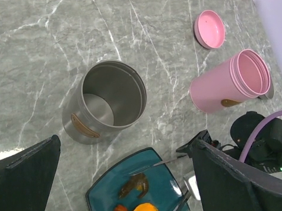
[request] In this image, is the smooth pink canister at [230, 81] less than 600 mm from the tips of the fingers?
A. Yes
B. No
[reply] A
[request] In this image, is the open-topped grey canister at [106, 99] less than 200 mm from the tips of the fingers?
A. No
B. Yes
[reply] A
